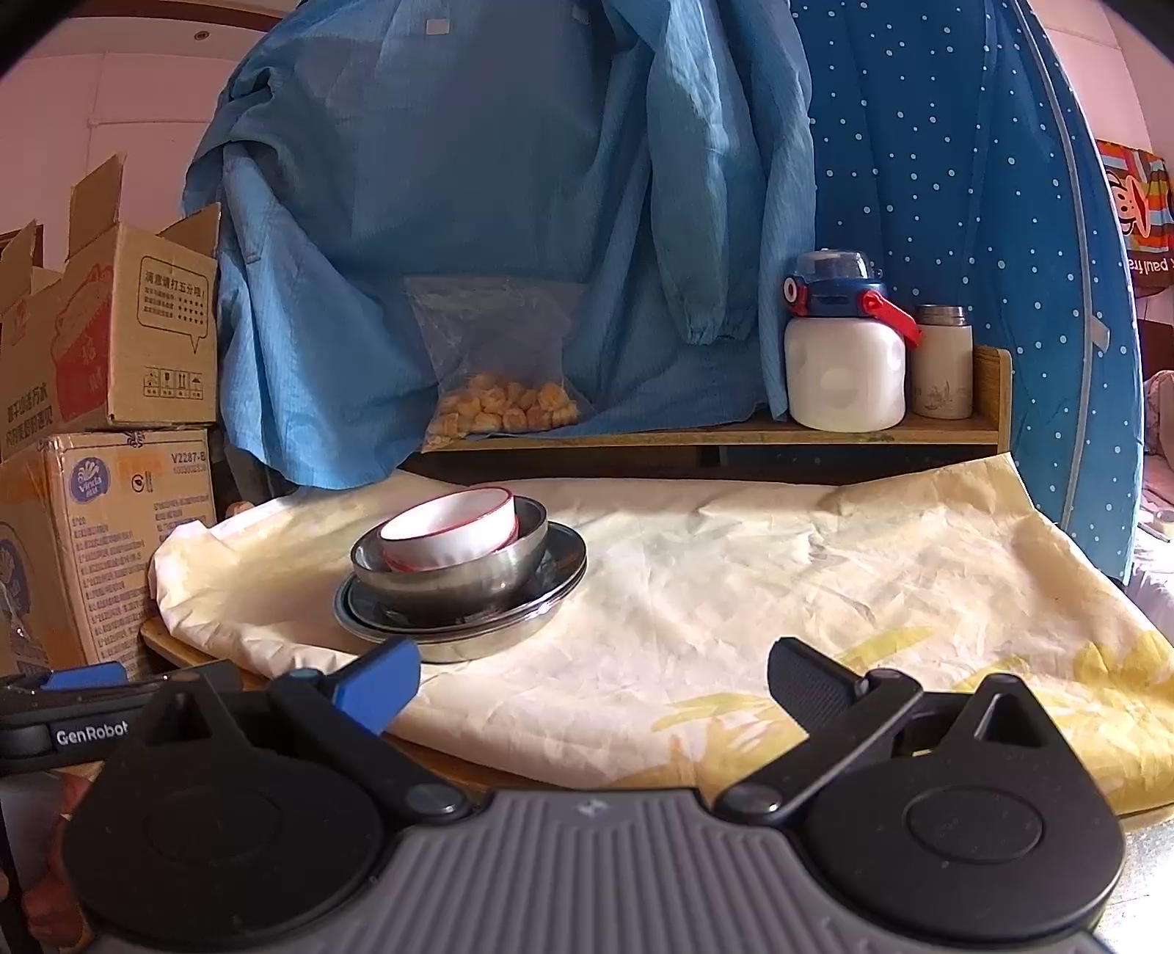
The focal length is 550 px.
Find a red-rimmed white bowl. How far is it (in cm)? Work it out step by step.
Pixel: (467, 525)
Edges: (382, 550), (514, 510)
Size in pixels = sqrt((514 - 382)^2 + (550 - 510)^2) = 138 px
Actual size ≈ 8.1 cm
Depth = focal length * actual size / size in pixels = 550 * 8.1 / 138 = 32.3 cm
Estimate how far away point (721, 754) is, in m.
0.175
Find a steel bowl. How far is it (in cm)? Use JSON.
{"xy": [483, 584], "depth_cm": 29.0}
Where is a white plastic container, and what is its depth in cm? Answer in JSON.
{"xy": [845, 365], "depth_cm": 40.3}
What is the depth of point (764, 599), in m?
0.318
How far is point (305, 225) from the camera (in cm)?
50.6
